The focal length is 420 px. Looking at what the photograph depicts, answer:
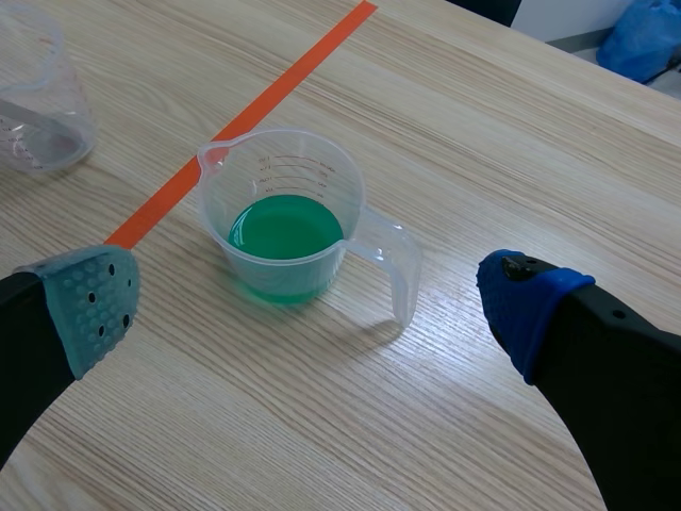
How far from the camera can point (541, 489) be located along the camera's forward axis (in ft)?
0.82

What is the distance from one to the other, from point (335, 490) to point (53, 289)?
0.21 meters

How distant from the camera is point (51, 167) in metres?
0.31

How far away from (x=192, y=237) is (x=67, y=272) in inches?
9.03

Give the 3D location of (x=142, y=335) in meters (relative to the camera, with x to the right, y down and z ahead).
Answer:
(-0.134, 0.054, 0.270)

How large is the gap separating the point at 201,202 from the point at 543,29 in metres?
1.64

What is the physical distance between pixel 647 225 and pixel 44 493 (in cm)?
47.1

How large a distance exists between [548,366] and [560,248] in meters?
0.28

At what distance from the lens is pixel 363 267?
308 millimetres

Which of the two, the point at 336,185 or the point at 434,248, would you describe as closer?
the point at 336,185

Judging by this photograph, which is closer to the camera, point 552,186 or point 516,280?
point 516,280

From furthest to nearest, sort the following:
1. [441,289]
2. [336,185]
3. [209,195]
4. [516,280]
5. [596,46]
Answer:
[596,46]
[441,289]
[336,185]
[209,195]
[516,280]

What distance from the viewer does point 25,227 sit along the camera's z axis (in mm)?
298

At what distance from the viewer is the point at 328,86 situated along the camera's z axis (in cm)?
39.6

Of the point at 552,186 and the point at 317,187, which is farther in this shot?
the point at 552,186

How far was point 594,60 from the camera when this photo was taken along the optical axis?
1693mm

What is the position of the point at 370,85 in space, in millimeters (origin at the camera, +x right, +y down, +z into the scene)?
(23, -163, 402)

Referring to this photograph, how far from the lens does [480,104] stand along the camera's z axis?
405 mm

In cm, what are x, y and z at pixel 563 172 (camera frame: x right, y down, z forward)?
(19.5, -7.3, 37.2)

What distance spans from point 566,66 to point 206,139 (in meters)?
0.38

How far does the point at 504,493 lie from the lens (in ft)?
0.81

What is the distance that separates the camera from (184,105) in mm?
368

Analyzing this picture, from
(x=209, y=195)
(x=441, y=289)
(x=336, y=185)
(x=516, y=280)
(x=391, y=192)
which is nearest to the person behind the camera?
(x=516, y=280)
